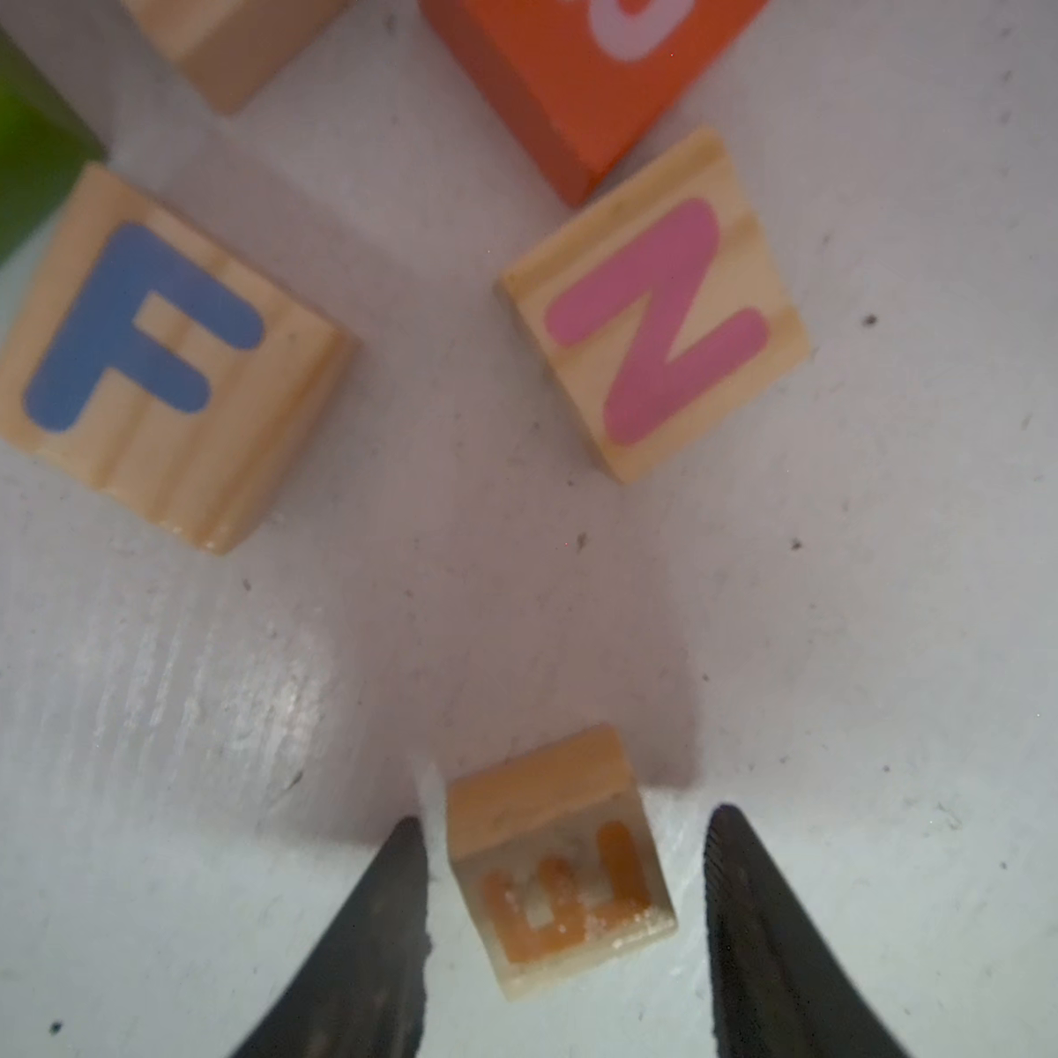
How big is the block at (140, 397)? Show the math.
Physical span ≈ 3.0 cm
Edge pixels: (90, 486), (225, 251)
Apparent span = √((225 - 90)² + (486 - 251)²) = 271 px
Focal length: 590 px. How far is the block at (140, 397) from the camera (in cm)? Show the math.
Depth = focal length · physical span / apparent span = 590 · 3.0 / 271 = 6.5 cm
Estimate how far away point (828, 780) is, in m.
0.11
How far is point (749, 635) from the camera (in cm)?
10.2
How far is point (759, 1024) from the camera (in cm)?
7.1
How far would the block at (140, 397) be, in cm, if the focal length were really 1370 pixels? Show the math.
Depth = focal length · physical span / apparent span = 1370 · 3.0 / 271 = 15.2 cm
